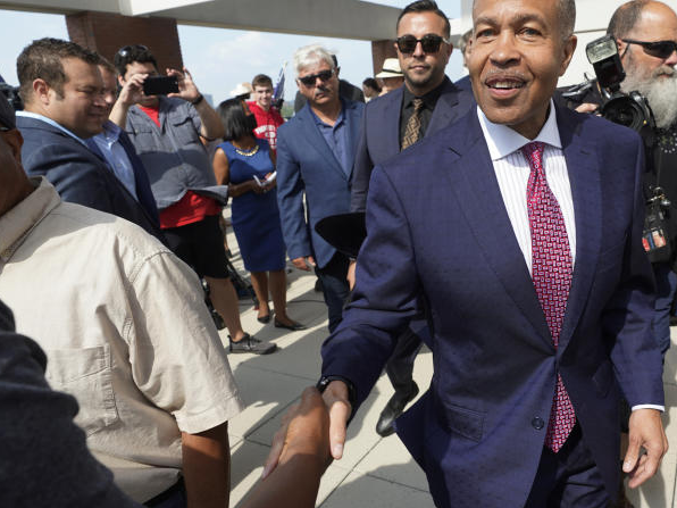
Input: Measure the professional dslr camera located at (609, 89) for me, longest side.
Output: 25 cm.
Input: closer one? the professional dslr camera located at (609, 89) / the man wearing black cap located at (74, 317)
Output: I'd say the man wearing black cap.
Input: Planning a pinch grasp on the professional dslr camera located at (609, 89): how wide is it?
Output: About 16 cm, judging by the image.
